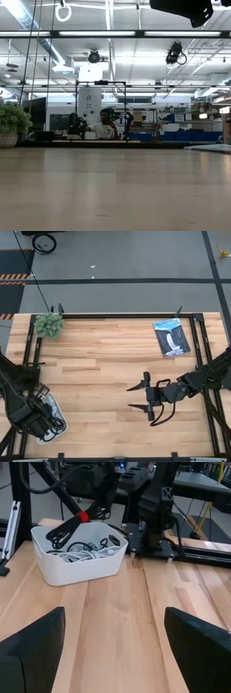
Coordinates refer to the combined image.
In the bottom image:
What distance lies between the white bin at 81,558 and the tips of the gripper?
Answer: approximately 342 mm
